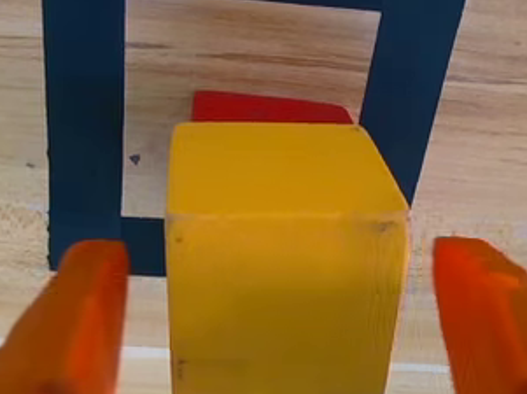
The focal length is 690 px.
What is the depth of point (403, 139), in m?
0.185
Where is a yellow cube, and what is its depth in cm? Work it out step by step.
Pixel: (288, 265)
Opposite edges: (165, 251), (407, 251)
Size in pixels = 407 - 165 = 242 px
Real size: about 3.9 cm
Depth = focal length * real size / size in pixels = 690 * 3.9 / 242 = 11.1 cm
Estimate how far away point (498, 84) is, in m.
0.178
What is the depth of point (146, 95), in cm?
17.7
